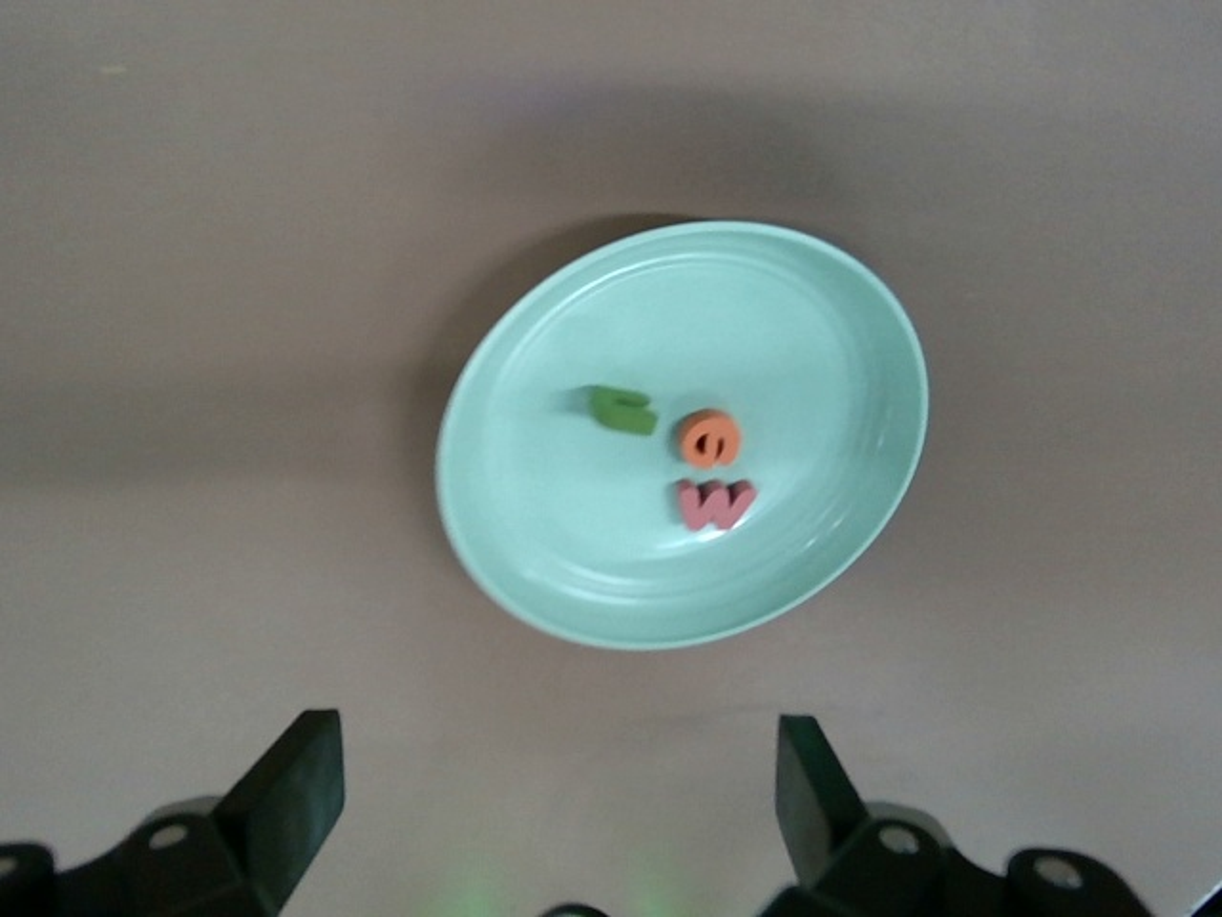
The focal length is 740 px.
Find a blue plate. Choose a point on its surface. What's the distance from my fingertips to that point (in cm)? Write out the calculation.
Where the fingertips would meet: at (567, 730), depth ~ 16.4 cm
Blue plate: at (757, 323), depth ~ 28.5 cm
Ahead = object depth - fingertip depth = 28.5 - 16.4 = 12.1 cm
Right of the fingertips ~ 6.5 cm
Down from the fingertips ~ -11.3 cm
Total distance = sqrt(ahead**2 + right**2 + down**2) = sqrt(12.1**2 + 6.5**2 + (-11.3)**2) = 17.8 cm
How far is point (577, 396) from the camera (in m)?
0.291
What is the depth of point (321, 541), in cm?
31.3
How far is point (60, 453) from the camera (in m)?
0.270
